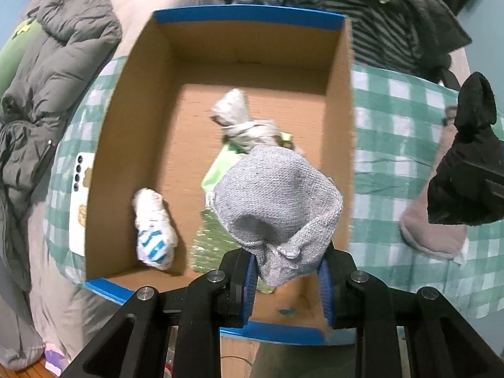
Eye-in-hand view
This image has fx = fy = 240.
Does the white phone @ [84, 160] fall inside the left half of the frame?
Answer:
Yes
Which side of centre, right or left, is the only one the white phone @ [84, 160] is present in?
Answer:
Left
